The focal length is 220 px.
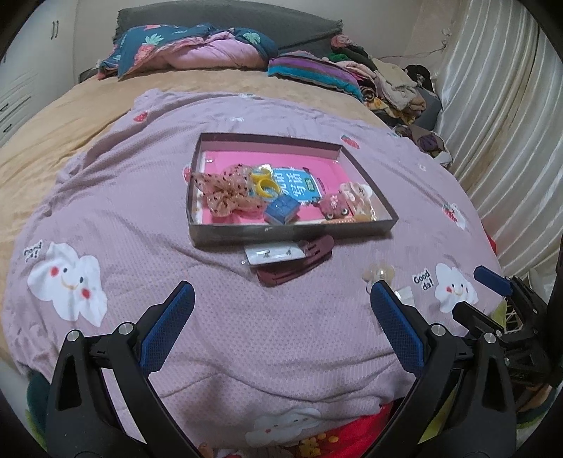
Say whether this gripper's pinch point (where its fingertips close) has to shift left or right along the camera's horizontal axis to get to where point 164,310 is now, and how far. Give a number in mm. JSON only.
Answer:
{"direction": "left", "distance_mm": 51}

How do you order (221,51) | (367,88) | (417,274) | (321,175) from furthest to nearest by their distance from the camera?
(367,88), (221,51), (321,175), (417,274)

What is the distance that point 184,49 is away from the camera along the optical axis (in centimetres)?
81.6

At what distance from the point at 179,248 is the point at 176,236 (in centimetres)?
1.7

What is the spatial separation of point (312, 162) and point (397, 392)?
43.5 cm

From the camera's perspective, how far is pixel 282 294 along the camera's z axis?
22.8 cm

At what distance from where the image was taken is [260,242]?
0.26m

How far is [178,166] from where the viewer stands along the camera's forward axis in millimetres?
325

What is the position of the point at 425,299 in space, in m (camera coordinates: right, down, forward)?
(0.217, 0.112, 0.260)

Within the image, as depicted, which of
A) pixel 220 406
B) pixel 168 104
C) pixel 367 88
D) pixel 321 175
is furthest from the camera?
pixel 367 88

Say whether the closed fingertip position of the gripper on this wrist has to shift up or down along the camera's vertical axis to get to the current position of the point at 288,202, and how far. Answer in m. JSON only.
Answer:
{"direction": "up", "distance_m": 0.064}

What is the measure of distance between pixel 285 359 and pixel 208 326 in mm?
81

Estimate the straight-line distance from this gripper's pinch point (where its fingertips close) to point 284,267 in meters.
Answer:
0.12

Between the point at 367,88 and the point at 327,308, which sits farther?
the point at 367,88

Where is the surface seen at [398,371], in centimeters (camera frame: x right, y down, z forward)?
(15.2, 19.1, 20.3)

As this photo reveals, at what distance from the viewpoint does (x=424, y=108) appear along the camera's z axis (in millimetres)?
1449

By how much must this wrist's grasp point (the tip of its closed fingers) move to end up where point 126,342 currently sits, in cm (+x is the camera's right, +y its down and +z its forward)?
(-5.5, 0.7, -7.7)

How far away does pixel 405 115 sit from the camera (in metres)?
1.53

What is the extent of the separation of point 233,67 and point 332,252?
130.5 centimetres

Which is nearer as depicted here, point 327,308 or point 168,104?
point 327,308

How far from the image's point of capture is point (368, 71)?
1352 mm

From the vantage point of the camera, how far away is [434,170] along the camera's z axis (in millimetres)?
610

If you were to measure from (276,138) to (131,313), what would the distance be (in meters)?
0.38

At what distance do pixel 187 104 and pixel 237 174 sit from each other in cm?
39.2

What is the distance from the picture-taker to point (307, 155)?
1.442ft

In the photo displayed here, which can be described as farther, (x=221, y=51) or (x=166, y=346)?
(x=221, y=51)

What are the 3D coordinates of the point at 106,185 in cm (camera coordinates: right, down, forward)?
(-28.9, -6.6, 26.8)
